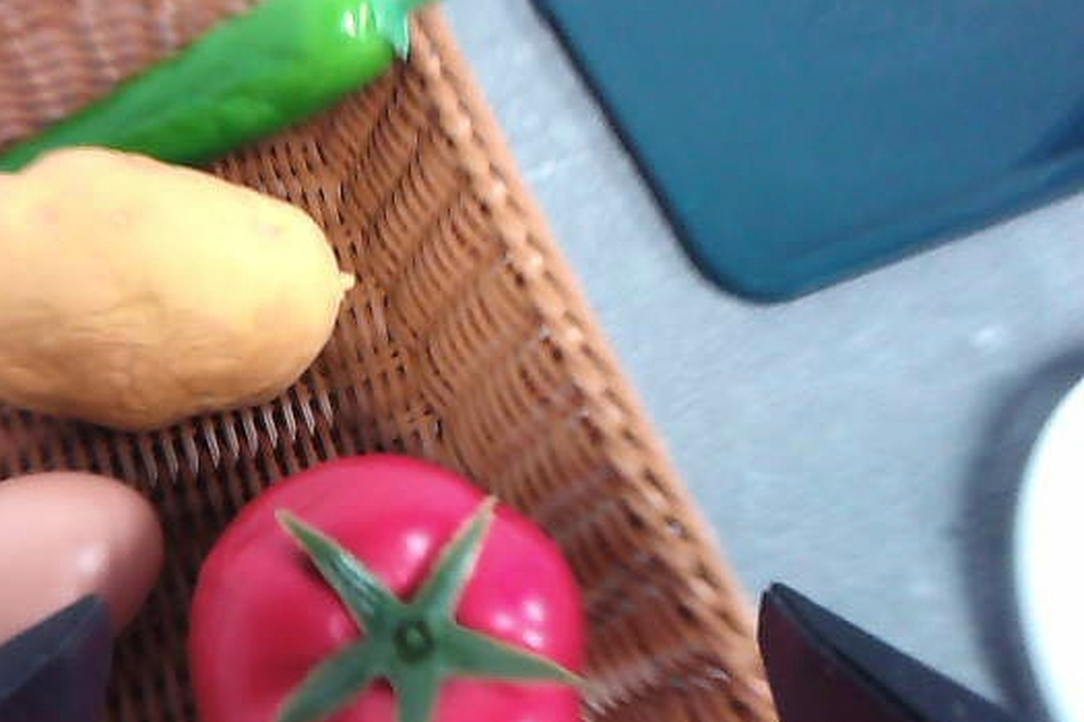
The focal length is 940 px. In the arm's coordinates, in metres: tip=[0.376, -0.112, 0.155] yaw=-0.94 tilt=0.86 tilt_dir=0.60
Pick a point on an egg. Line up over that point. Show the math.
Egg: at (17, 568)
Spot straight below the gripper: (435, 687)
Offset right in the image ≈ -0.088 m
Offset up in the image ≈ 0.029 m
Image right, in the arm's axes = (cos(yaw), sin(yaw)) = (cos(-0.94), sin(-0.94)) = (0.590, -0.808)
Image up, in the arm's axes = (-sin(yaw), cos(yaw)) = (0.808, 0.590)
Move = offset right · image right + offset up · image up = -0.088 · (0.590, -0.808) + 0.029 · (0.808, 0.590) = (-0.028, 0.088) m
New position = tip + move = (0.376, -0.112) + (-0.028, 0.088) = (0.348, -0.024) m
Distance to move = √((-0.028)² + 0.088²) = 0.092 m
Lined up before moving (within 0.02 m)? 0.092 ≥ 0.02, so no
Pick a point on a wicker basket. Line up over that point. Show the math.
Wicker basket: at (579, 432)
Spot straight below the gripper: (435, 687)
Offset right in the image ≈ 0.033 m
Offset up in the image ≈ 0.061 m
Image right, in the arm's axes = (cos(yaw), sin(yaw)) = (cos(-0.94), sin(-0.94)) = (0.590, -0.808)
Image up, in the arm's axes = (-sin(yaw), cos(yaw)) = (0.808, 0.590)
Move = offset right · image right + offset up · image up = 0.033 · (0.590, -0.808) + 0.061 · (0.808, 0.590) = (0.069, 0.009) m
New position = tip + move = (0.376, -0.112) + (0.069, 0.009) = (0.445, -0.103) m
Distance to move = √(0.069² + 0.009²) = 0.070 m
Lined up before moving (within 0.02 m)? 0.070 ≥ 0.02, so no
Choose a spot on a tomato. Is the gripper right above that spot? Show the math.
Tomato: at (393, 665)
Spot straight below the gripper: (435, 687)
Offset right in the image ≈ -0.008 m
Offset up in the image ≈ 0.004 m
Image right, in the arm's axes = (cos(yaw), sin(yaw)) = (cos(-0.94), sin(-0.94)) = (0.590, -0.808)
Image up, in the arm's axes = (-sin(yaw), cos(yaw)) = (0.808, 0.590)
Move = offset right · image right + offset up · image up = -0.008 · (0.590, -0.808) + 0.004 · (0.808, 0.590) = (-0.001, 0.009) m
New position = tip + move = (0.376, -0.112) + (-0.001, 0.009) = (0.375, -0.103) m
Distance to move = √((-0.001)² + 0.009²) = 0.009 m
Lined up (within 0.02 m)? 0.009 < 0.02, so yes
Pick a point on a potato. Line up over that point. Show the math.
Potato: at (124, 285)
Spot straight below the gripper: (435, 687)
Offset right in the image ≈ -0.068 m
Offset up in the image ≈ 0.086 m
Image right, in the arm's axes = (cos(yaw), sin(yaw)) = (cos(-0.94), sin(-0.94)) = (0.590, -0.808)
Image up, in the arm's axes = (-sin(yaw), cos(yaw)) = (0.808, 0.590)
Move = offset right · image right + offset up · image up = -0.068 · (0.590, -0.808) + 0.086 · (0.808, 0.590) = (0.029, 0.106) m
New position = tip + move = (0.376, -0.112) + (0.029, 0.106) = (0.405, -0.006) m
Distance to move = √(0.029² + 0.106²) = 0.110 m
Lined up before moving (within 0.02 m)? 0.110 ≥ 0.02, so no
